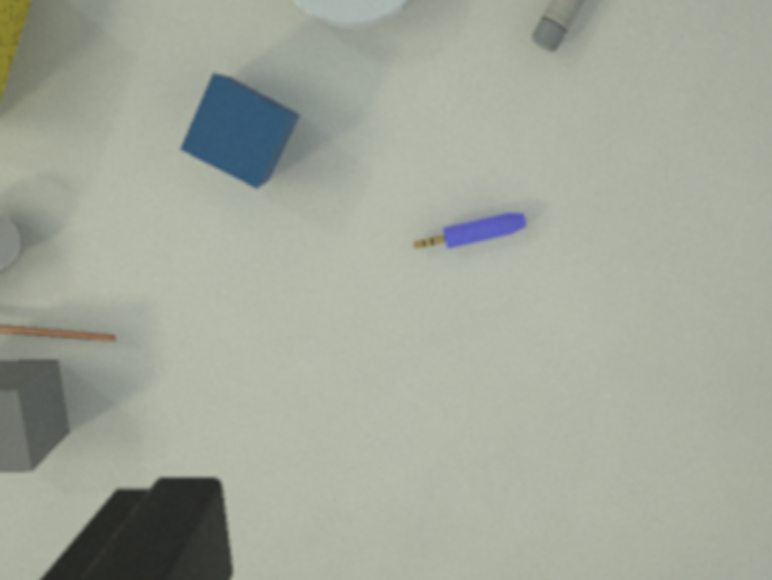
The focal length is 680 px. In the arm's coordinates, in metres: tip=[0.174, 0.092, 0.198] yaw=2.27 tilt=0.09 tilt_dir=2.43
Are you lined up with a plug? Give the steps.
Plug: at (475, 230)
Going straight down, the gripper lands at: (447, 247)
Gap right in the picture: about 0.012 m
Gap up in the picture: about 0.007 m
Picture right, in the arm's axes = (cos(yaw), sin(yaw)) = (cos(2.27), sin(2.27)) = (-0.644, 0.765)
Picture up, in the arm's axes = (-sin(yaw), cos(yaw)) = (-0.765, -0.644)
Move = gap right * picture right + gap up * picture up = 0.012 * (-0.644, 0.765) + 0.007 * (-0.765, -0.644) = (-0.013, 0.005) m
Goal = tip + move = (0.174, 0.092) + (-0.013, 0.005) = (0.161, 0.097) m
Length of the move = sqrt((-0.013)^2 + 0.005^2) = 0.014 m
Lined up (within 0.02 m)? 0.014 < 0.02, so yes
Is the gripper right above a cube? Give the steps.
Cube: at (240, 131)
Going straight down, the gripper lands at: (447, 247)
Gap right in the picture: about -0.078 m
Gap up in the picture: about 0.050 m
Picture right, in the arm's axes = (cos(yaw), sin(yaw)) = (cos(2.27), sin(2.27)) = (-0.644, 0.765)
Picture up, in the arm's axes = (-sin(yaw), cos(yaw)) = (-0.765, -0.644)
Move = gap right * picture right + gap up * picture up = -0.078 * (-0.644, 0.765) + 0.050 * (-0.765, -0.644) = (0.012, -0.092) m
Goal = tip + move = (0.174, 0.092) + (0.012, -0.092) = (0.186, 0.000) m
Length of the move = sqrt(0.012^2 + (-0.092)^2) = 0.093 m
Lined up (within 0.02 m)? 0.093 >= 0.02, so no
